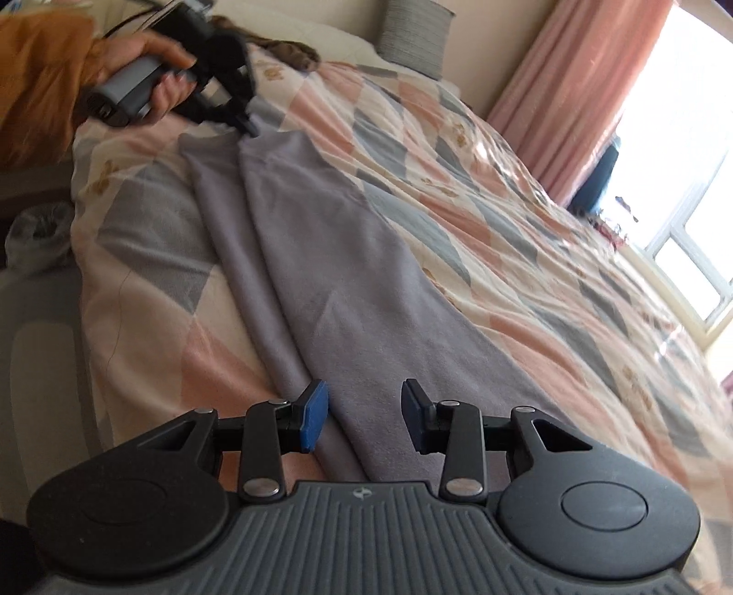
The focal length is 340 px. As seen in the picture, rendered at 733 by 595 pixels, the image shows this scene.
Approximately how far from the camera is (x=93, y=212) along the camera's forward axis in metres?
0.231

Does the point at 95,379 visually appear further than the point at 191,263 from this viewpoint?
No

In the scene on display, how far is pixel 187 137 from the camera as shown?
0.336 metres

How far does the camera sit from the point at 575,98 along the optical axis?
1410 mm

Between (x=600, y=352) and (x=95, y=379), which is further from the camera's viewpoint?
(x=600, y=352)

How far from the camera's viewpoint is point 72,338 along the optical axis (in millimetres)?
172

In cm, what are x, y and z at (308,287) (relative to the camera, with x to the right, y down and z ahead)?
(-3.7, -1.5, 22.6)

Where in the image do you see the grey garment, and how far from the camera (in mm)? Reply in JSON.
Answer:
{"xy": [330, 256], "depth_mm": 257}

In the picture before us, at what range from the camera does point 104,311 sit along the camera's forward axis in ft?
0.578

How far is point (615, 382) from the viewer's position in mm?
364

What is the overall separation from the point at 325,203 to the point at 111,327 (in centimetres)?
20.6

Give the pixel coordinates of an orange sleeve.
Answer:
(39, 78)

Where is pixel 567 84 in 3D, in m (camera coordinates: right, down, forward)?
(1.201, -1.332, 1.421)

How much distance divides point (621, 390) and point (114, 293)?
55.6cm

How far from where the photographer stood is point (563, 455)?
2.40 inches

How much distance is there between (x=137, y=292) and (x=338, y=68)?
750 millimetres

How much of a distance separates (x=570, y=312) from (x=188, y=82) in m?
0.573

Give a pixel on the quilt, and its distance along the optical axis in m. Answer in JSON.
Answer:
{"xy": [527, 256], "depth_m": 0.545}

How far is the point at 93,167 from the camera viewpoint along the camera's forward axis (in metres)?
0.281

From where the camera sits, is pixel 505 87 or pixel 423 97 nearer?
pixel 423 97
